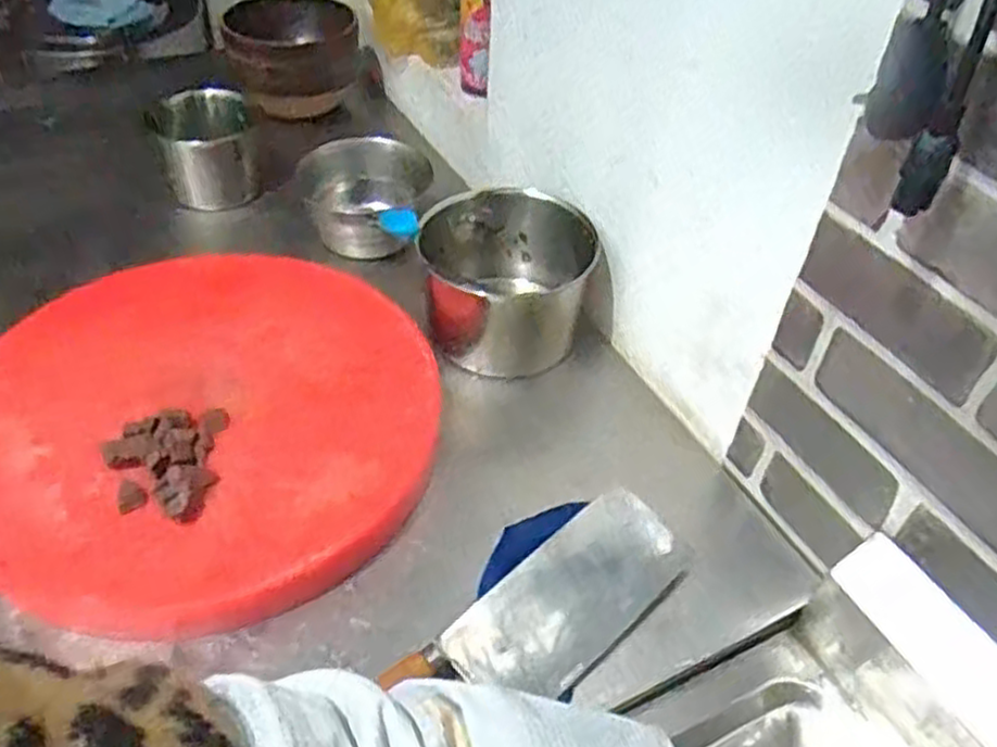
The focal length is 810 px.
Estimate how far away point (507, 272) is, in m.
0.758
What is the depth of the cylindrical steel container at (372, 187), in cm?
92.2
